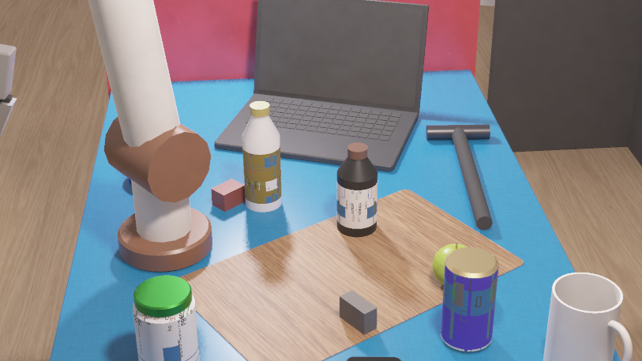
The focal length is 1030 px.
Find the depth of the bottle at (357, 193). 1.51 metres.
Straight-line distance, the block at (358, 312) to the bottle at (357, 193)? 0.23 metres.
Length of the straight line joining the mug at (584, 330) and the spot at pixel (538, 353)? 0.11 metres.
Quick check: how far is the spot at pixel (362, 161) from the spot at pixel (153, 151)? 0.31 metres.
